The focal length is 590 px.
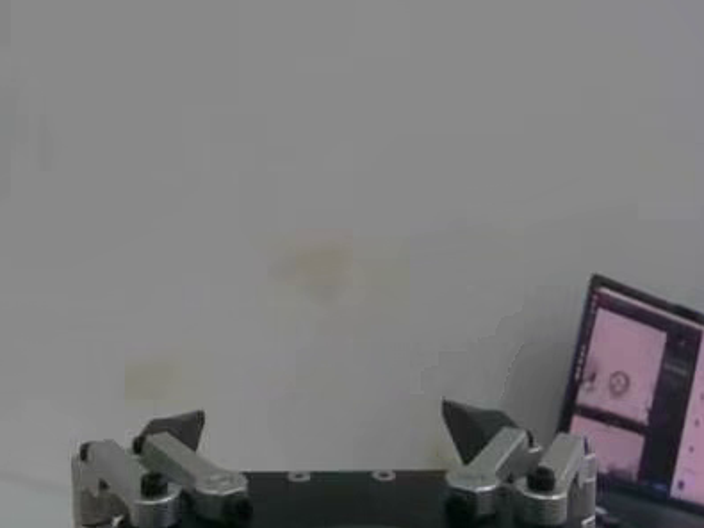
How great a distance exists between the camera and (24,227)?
2.036 feet

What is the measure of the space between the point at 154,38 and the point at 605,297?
61.7 cm

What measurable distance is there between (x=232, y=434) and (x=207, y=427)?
0.104 feet

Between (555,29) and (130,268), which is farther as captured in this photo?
(555,29)

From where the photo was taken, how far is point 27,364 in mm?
623

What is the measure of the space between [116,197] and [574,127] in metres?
0.612

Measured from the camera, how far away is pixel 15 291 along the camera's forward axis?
0.618 meters

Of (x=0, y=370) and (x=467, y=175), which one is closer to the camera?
(x=0, y=370)

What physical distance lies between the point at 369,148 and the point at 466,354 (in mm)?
296

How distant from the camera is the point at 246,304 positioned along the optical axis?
0.703m

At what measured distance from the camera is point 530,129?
820 mm

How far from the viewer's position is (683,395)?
2.568 feet

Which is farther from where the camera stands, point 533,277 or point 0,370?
point 533,277

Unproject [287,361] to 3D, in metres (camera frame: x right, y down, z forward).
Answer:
(-0.080, 0.119, 0.719)

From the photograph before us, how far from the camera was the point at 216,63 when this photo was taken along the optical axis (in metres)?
0.689

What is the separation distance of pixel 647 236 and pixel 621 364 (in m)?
0.228

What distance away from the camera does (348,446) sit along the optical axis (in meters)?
0.747

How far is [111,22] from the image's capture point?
652mm

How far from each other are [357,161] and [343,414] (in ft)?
1.043

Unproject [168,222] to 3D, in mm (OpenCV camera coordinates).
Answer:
(-214, -49, 672)

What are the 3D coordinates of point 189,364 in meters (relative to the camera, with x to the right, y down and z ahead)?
(-0.192, 0.119, 0.682)
